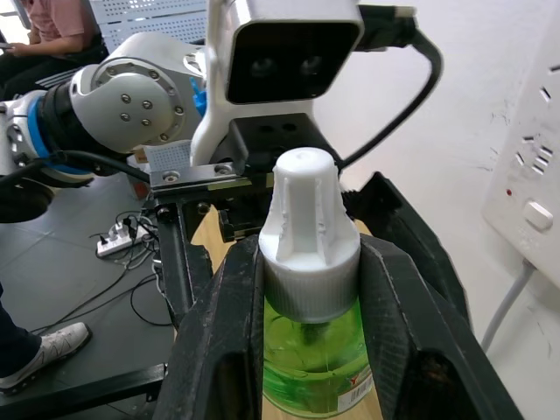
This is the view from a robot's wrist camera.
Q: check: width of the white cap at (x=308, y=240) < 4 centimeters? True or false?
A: True.
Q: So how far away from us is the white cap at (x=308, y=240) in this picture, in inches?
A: 3.2
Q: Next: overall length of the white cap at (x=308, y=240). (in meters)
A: 0.044
